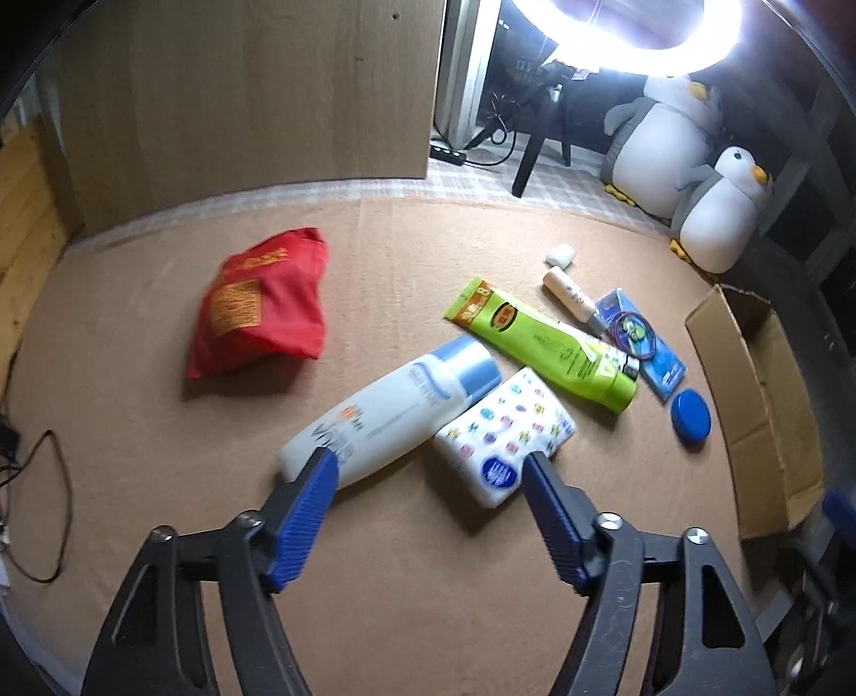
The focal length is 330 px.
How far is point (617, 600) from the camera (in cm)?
4.5
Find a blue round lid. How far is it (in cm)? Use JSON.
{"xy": [690, 414], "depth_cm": 22.2}
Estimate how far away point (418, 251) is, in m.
0.288
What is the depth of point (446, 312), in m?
0.255
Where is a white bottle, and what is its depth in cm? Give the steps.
Position in the image: (375, 426)
Opposite edges: (369, 385), (409, 450)
Apparent size = √((409 − 369)² + (450 − 385)²) = 76 px
Actual size ≈ 4.5 cm
Depth = focal length × actual size / apparent size = 330 × 4.5 / 76 = 19.5 cm
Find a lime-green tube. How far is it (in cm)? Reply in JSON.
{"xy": [486, 310], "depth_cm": 25.1}
